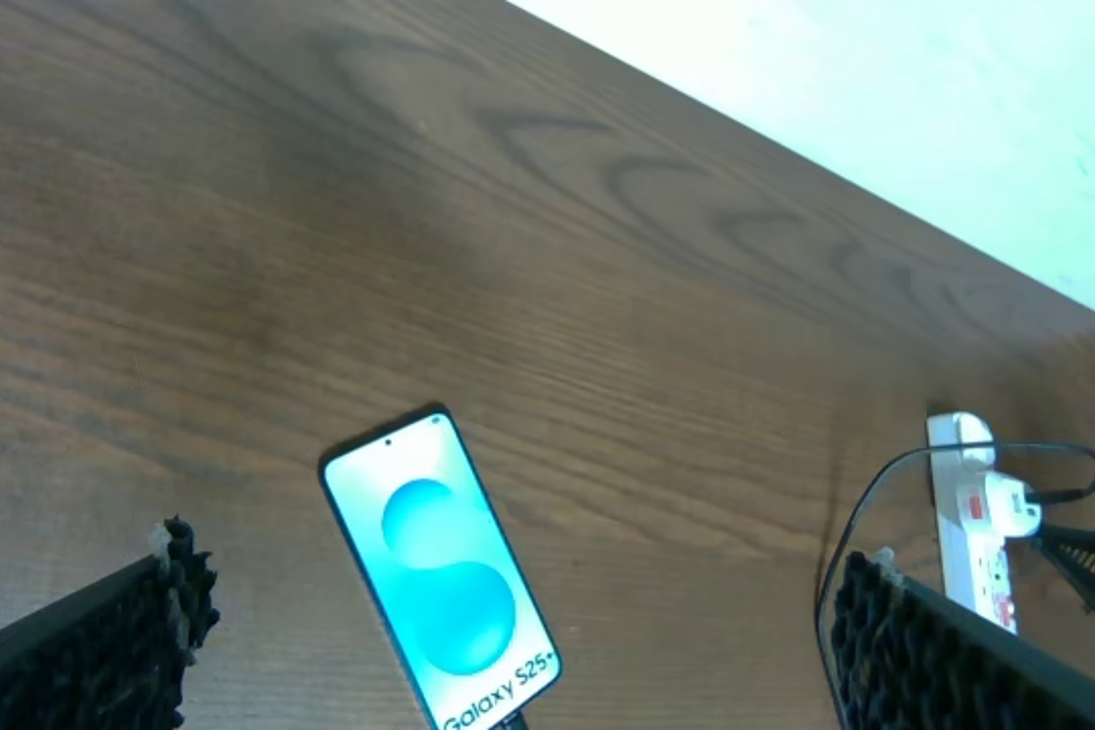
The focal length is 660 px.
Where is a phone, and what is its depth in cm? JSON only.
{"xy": [396, 475], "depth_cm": 33.1}
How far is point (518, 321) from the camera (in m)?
0.40
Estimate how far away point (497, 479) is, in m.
0.37
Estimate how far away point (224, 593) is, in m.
0.29
